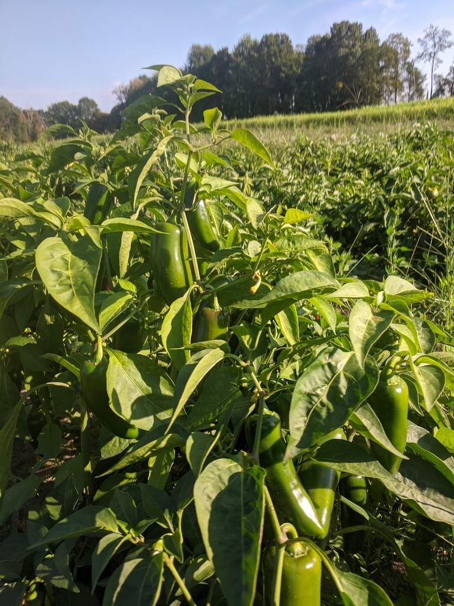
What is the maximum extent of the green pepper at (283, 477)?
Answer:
roughly 10.5 centimetres
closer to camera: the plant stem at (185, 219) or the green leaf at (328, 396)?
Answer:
the green leaf
